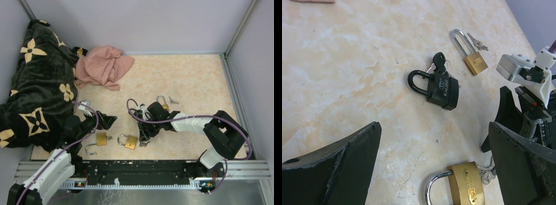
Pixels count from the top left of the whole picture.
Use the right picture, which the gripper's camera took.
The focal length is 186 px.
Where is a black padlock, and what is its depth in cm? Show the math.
Location: (443, 90)
Opposite edges: (408, 75), (458, 96)
Apparent size = √((458 − 408)² + (96 − 75)²) = 54 px
True size ≈ 9.0 cm
Distance from the camera = focal length × true size ÷ apparent size = 186 × 9.0 ÷ 54 = 31.0 cm
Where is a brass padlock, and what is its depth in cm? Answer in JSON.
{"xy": [467, 190], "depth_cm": 26.5}
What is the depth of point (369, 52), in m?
0.279
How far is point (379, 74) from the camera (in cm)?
27.4
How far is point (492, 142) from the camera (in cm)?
13.9
